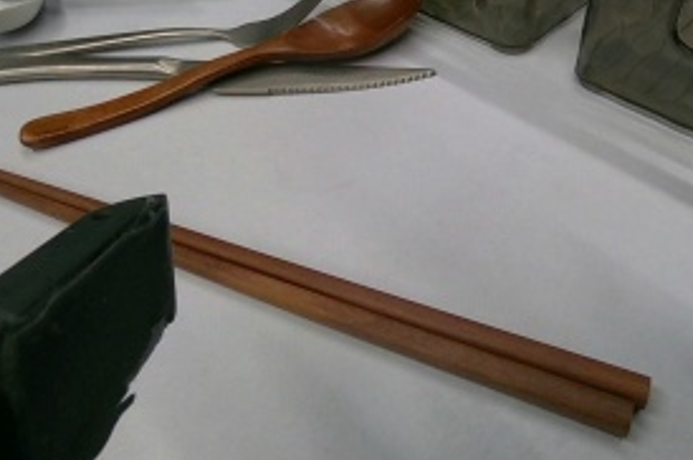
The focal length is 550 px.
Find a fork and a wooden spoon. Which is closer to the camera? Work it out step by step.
Fork: at (254, 31), depth ≈ 27.1 cm
Wooden spoon: at (357, 26), depth ≈ 24.3 cm
Compare the depths: 24.3 < 27.1
Closer to the camera: wooden spoon
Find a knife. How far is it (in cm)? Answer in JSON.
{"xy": [276, 79], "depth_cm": 24.3}
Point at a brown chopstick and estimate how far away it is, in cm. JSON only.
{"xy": [362, 312], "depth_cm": 15.5}
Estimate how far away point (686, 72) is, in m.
0.185
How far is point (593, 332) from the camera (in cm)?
14.8
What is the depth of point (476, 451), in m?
0.131
